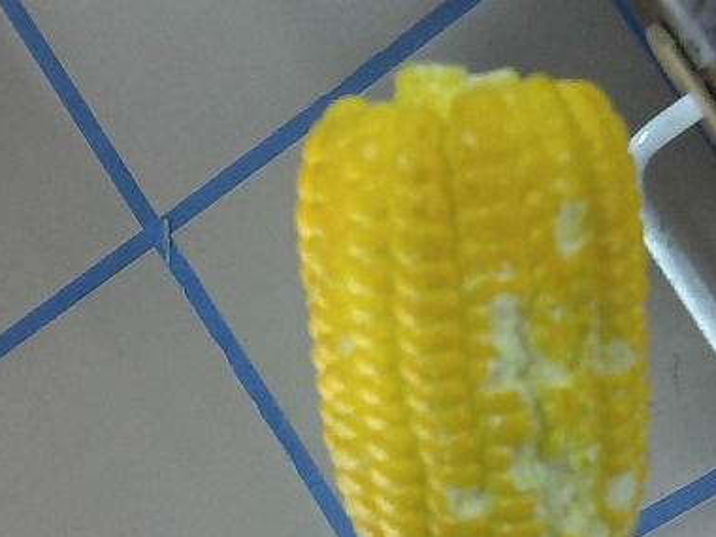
(1) Does pixel (470, 259) fall at a range of less than 20 cm from the camera?
Solution: yep
(2) How far into the scene is pixel (196, 488), counting from the camera, in cm?
Solution: ~44.0 cm
(3) What's the camera's distance to pixel (228, 449), in cm?
Solution: ~43.5 cm
(4) How far from the camera would you say pixel (204, 244) is, in cm?
Solution: ~43.3 cm
